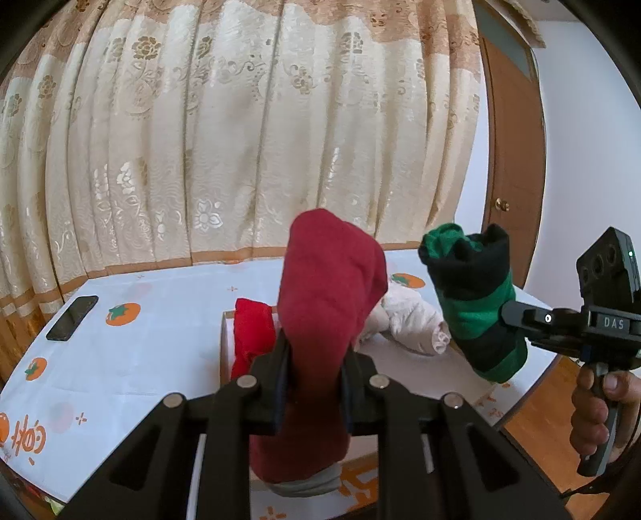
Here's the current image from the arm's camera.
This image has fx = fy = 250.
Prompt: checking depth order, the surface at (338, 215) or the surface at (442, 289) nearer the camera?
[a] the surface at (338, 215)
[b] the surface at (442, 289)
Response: b

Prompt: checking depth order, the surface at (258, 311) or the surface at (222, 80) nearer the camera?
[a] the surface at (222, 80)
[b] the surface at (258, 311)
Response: b

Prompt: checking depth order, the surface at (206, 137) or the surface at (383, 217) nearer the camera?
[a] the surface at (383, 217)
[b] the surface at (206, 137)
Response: b

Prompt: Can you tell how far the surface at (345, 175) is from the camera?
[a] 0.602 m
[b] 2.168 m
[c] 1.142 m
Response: a

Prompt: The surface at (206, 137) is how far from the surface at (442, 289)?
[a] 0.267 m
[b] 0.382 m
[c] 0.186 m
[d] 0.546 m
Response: d

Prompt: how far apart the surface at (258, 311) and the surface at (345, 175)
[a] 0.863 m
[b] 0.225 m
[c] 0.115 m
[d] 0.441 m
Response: d

